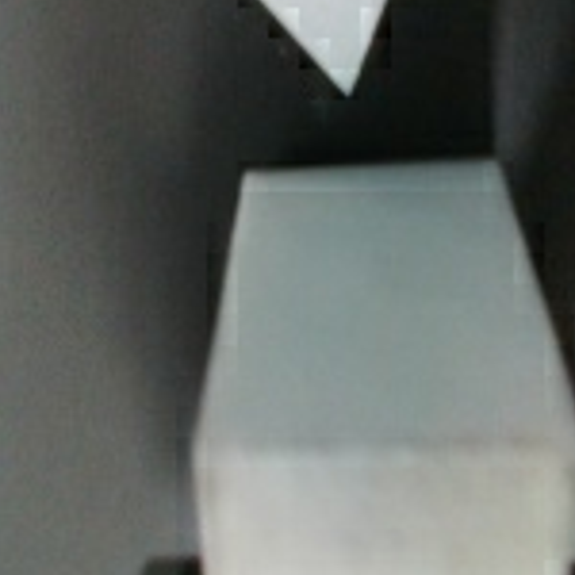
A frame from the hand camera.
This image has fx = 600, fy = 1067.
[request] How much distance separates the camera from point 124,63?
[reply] Somewhere near 3.3 inches.
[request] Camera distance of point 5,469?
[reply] Looks like 4.2 inches.
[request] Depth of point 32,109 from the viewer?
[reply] About 3.4 inches.
